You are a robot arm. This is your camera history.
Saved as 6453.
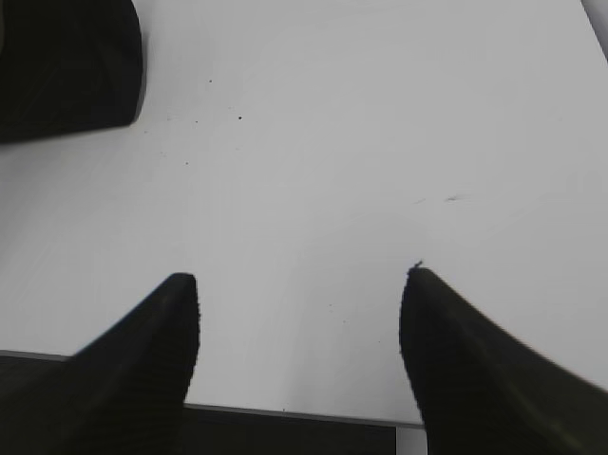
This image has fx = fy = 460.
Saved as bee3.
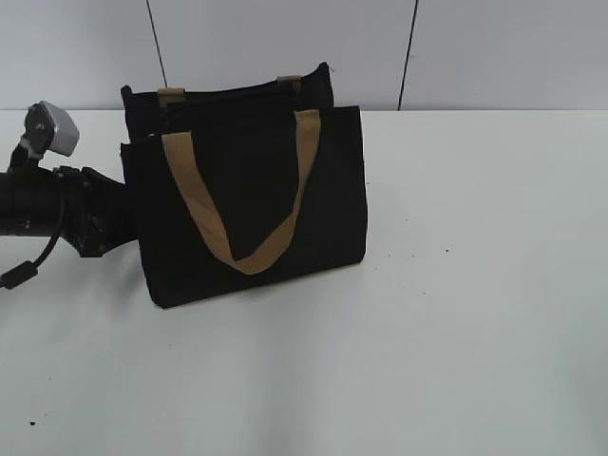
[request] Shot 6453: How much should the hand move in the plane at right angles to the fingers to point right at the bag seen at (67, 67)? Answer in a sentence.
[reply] Move the gripper 19.4 centimeters left and 1.8 centimeters up.
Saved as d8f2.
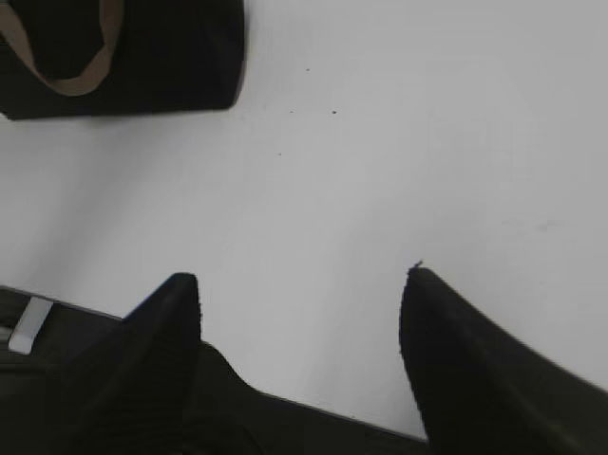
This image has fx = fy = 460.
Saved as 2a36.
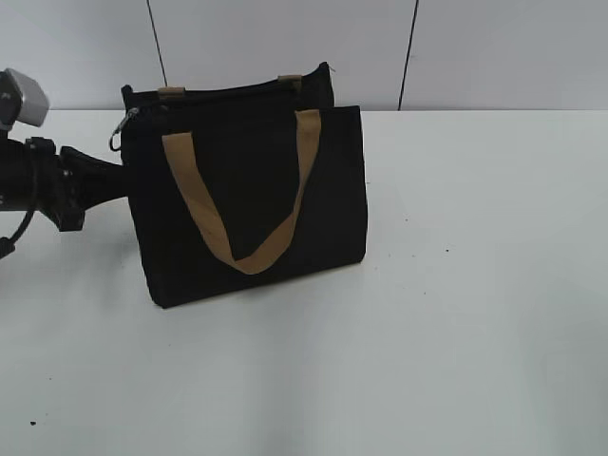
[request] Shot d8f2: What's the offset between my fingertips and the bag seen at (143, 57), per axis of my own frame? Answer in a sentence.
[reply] Travel 13.5 centimeters left, 2.5 centimeters up and 34.2 centimeters forward.
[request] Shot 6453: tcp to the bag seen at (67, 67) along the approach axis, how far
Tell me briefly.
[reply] Looks like 32.4 centimeters.
